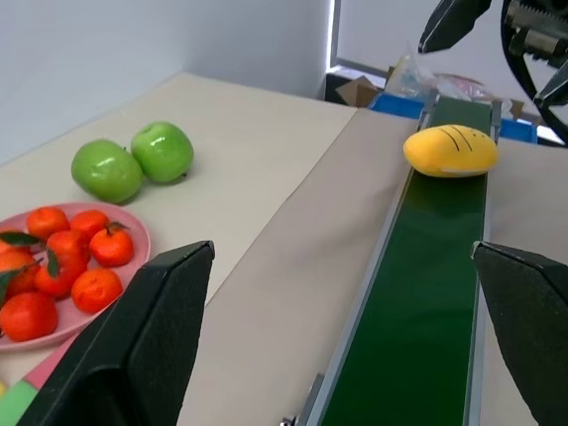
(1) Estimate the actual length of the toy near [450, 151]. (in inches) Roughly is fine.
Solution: 4 in
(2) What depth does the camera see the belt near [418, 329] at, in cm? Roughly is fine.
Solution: 27 cm
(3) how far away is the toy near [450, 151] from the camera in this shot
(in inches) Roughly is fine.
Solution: 16 in
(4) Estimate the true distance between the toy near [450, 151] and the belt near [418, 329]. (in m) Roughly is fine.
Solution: 0.21 m
